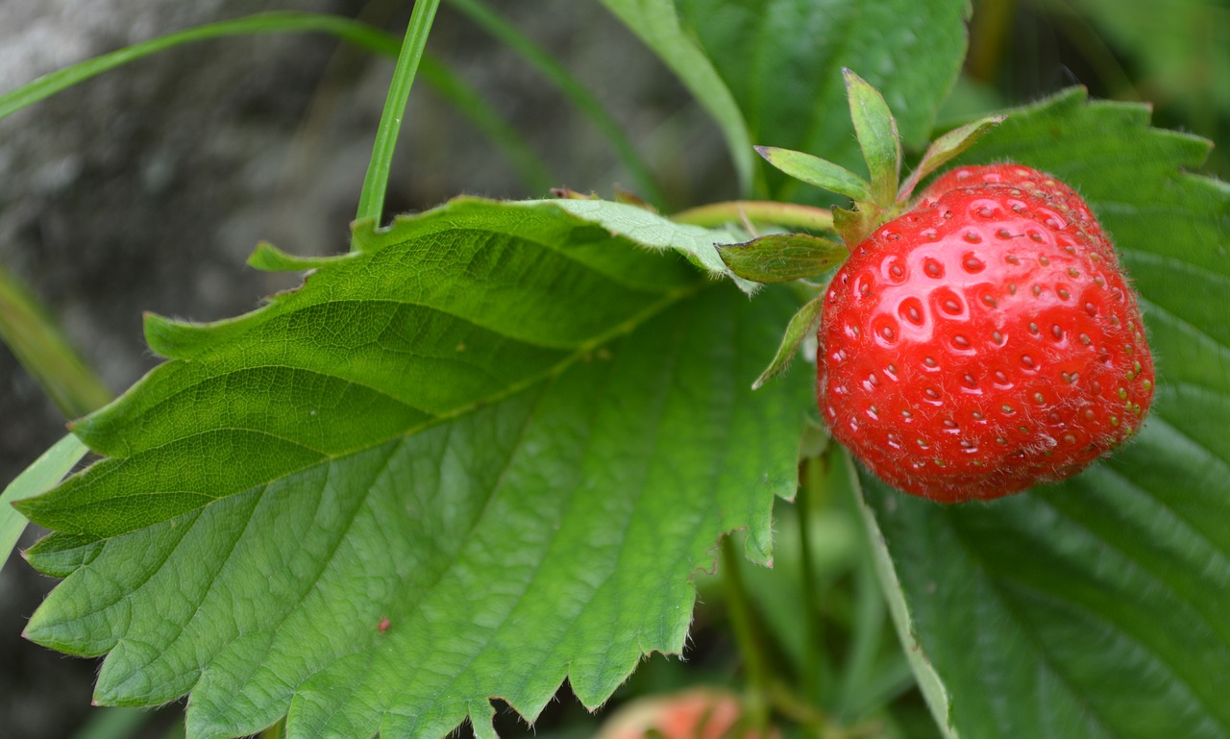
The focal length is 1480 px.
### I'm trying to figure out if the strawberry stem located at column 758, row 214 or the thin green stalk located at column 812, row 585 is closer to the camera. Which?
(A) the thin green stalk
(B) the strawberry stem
B

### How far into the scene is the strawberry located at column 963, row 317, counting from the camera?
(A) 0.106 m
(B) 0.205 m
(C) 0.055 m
A

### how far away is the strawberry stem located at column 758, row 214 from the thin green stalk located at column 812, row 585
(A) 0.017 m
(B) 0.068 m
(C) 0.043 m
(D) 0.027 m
C

